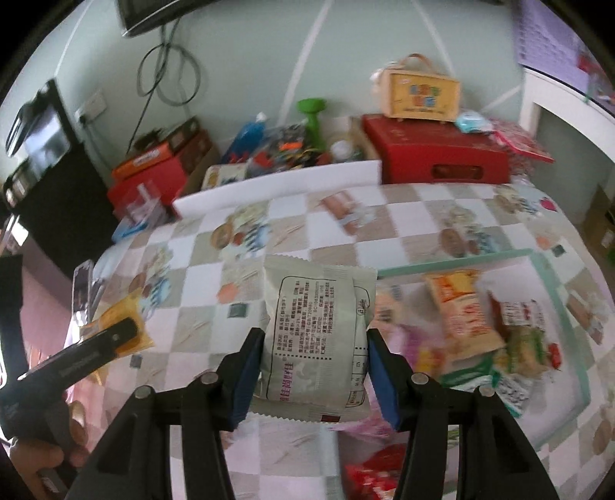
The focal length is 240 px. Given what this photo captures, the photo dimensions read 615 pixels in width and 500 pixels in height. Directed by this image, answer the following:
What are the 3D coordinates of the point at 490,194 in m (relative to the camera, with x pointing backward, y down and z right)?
(-0.331, -0.144, 0.333)

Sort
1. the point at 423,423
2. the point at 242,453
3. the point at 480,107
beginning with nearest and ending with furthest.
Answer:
the point at 423,423
the point at 242,453
the point at 480,107

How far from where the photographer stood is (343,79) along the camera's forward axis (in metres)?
0.477

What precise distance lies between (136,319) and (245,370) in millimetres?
162

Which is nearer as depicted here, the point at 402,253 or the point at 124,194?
the point at 402,253

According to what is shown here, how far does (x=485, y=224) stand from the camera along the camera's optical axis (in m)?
0.293

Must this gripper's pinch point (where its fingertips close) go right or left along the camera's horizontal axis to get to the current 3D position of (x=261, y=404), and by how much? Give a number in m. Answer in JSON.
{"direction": "left", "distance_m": 0.025}

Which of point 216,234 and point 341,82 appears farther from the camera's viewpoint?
point 341,82

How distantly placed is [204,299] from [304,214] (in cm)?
19.0

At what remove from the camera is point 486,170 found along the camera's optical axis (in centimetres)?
40.3

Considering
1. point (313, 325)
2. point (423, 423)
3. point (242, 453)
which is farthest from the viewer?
point (242, 453)

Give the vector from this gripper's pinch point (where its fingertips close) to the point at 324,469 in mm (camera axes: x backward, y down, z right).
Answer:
(-29, 142, 11)

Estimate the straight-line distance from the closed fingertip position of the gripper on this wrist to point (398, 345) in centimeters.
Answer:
7.8

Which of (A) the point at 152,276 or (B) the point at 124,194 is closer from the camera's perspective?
(A) the point at 152,276

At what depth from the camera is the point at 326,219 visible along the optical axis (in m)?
0.339

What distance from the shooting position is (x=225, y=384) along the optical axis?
7.2cm

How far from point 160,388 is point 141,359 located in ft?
0.194

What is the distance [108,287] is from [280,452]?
14.96 inches

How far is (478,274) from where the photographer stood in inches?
8.38

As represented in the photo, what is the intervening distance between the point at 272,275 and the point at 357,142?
0.521 metres

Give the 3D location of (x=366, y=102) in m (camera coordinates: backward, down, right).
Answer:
(-0.530, -0.474, 0.153)

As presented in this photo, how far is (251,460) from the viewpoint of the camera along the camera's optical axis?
0.555ft

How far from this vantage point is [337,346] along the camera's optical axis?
10.3 cm

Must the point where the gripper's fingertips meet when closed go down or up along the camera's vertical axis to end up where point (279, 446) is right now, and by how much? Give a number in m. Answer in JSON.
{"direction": "down", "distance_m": 0.129}

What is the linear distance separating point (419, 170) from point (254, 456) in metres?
0.539

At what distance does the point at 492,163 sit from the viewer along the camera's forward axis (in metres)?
0.392

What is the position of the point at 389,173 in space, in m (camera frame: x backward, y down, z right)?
(-0.437, -0.200, 0.159)
